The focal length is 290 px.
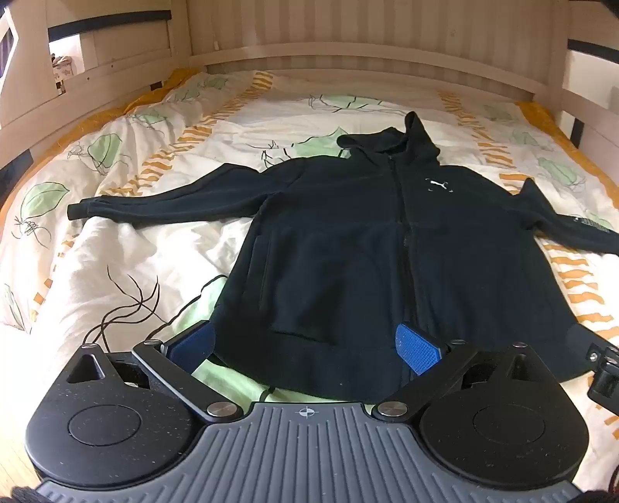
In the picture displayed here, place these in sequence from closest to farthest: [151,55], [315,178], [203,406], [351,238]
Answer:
[203,406] < [351,238] < [315,178] < [151,55]

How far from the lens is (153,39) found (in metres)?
0.89

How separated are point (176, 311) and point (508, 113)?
1.34 meters

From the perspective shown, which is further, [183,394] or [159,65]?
[159,65]

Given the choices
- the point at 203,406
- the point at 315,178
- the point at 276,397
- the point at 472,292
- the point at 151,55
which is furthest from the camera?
the point at 151,55

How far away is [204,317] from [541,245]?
0.49 metres

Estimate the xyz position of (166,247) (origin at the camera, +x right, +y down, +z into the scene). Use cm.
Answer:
(-19.6, -1.6, 37.0)

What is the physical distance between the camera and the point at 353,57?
1081mm

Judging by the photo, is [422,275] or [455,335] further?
[422,275]

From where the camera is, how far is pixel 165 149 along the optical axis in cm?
67.6

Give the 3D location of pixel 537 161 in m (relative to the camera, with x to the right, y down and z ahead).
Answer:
(0.656, -0.280, 0.592)

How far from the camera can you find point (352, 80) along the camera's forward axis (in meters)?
1.10

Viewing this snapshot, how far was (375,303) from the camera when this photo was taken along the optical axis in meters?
0.29

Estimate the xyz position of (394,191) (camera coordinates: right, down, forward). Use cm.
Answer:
(14.6, -11.2, 45.7)

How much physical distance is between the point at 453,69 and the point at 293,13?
30.86 inches

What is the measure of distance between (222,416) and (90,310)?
0.23m

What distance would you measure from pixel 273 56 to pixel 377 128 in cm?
82.5

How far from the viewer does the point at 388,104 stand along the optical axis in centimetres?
86.1

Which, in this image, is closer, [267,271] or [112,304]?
[112,304]

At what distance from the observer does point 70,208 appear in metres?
0.36

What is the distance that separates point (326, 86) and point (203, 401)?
49.50 inches

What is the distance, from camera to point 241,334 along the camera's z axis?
0.25m

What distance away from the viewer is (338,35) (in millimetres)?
1027
